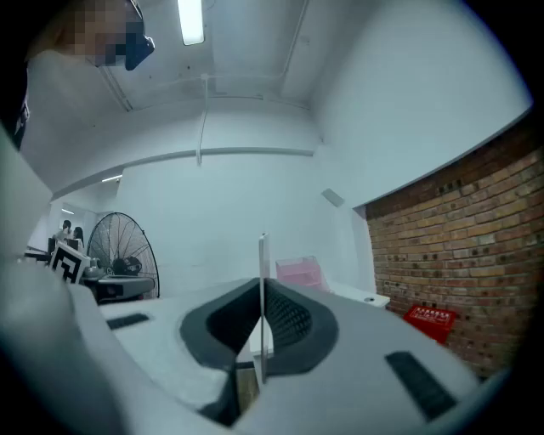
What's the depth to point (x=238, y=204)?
41.7 inches

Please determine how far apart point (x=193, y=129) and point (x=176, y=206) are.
33.7 inches

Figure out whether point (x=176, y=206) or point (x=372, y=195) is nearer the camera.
point (x=372, y=195)

